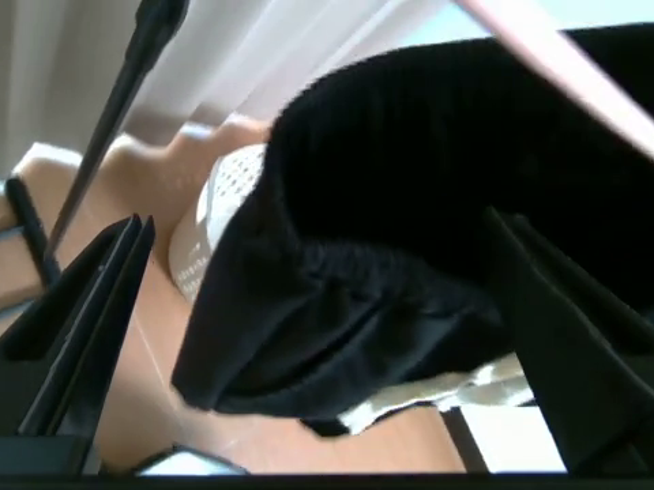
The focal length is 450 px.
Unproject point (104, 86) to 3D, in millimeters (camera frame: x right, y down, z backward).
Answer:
(-416, -299, -791)

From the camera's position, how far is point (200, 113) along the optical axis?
1.19 m

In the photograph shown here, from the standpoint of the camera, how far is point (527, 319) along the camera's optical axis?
13.3 cm

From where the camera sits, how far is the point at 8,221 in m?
0.90

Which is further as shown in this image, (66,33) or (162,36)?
(66,33)

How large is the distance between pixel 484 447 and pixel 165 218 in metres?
1.29

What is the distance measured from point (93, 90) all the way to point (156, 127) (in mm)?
280

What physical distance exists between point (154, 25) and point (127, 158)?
88.5 centimetres

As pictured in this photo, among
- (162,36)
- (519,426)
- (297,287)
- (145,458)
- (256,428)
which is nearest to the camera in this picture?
(297,287)

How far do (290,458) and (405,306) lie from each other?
1.17m

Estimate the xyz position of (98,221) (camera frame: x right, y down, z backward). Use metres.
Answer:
(-0.553, -0.060, -1.029)

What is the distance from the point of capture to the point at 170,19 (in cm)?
33.2

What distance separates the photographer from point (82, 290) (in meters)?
0.12

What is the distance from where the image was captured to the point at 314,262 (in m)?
0.12

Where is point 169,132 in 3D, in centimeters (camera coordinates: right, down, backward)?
(-40.6, -29.4, -111.5)

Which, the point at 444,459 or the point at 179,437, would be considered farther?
the point at 444,459

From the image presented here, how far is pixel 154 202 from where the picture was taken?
1.13 metres

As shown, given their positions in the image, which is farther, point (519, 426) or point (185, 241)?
point (519, 426)

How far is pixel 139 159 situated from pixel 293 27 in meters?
0.53

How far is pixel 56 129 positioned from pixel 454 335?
3.352 feet

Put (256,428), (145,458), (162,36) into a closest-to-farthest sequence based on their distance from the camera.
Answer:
1. (162,36)
2. (145,458)
3. (256,428)

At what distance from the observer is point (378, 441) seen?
1.37 meters

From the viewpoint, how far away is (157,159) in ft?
3.86
